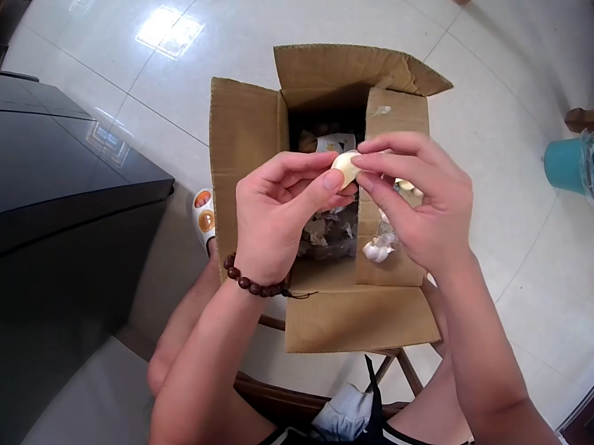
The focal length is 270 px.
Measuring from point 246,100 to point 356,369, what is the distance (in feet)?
3.033

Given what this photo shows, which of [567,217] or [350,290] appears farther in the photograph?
[567,217]

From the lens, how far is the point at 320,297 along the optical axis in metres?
0.484

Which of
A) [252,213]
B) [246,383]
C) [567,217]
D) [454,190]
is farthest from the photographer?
[567,217]

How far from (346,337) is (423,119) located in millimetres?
404

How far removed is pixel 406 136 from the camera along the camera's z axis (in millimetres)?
197

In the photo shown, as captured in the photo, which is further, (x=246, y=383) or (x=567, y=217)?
(x=567, y=217)

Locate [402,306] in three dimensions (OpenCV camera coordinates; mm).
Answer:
(191, 155, 455)

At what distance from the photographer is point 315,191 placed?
21.7 cm

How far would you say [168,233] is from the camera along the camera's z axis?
0.812m

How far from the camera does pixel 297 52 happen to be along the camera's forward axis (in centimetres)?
31.2

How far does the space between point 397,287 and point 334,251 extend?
0.585 ft

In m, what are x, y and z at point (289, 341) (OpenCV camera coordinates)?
(-0.015, 0.188, 0.404)

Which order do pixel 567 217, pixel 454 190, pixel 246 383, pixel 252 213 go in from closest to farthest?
pixel 454 190 < pixel 252 213 < pixel 246 383 < pixel 567 217

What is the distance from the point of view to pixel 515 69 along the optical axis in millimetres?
650

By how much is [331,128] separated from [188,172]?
1.503 feet

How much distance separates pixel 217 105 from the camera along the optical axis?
0.349 metres

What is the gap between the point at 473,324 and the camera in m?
0.215

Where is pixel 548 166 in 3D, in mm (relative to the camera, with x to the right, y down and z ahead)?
(962, -225, 696)

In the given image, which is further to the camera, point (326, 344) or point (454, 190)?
point (326, 344)

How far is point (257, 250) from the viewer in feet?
0.742

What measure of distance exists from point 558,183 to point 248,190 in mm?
1139

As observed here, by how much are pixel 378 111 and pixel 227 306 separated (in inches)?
14.25
